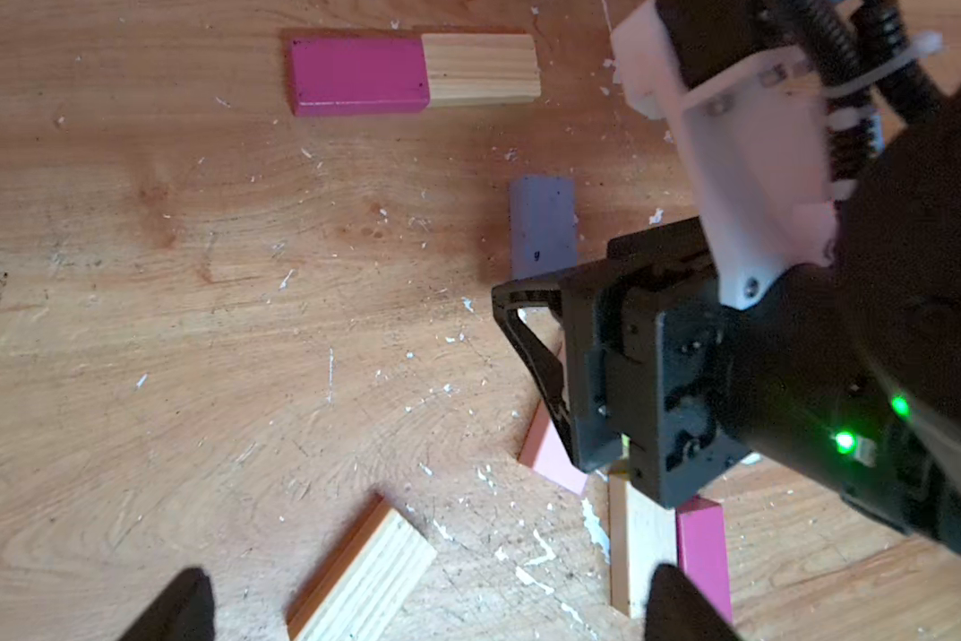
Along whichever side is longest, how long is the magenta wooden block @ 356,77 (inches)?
2

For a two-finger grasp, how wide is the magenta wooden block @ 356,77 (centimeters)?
3

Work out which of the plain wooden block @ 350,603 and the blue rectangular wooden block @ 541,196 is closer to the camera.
plain wooden block

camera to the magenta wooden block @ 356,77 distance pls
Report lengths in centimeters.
26

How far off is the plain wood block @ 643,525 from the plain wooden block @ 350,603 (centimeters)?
14

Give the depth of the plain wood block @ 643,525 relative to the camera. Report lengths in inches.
11

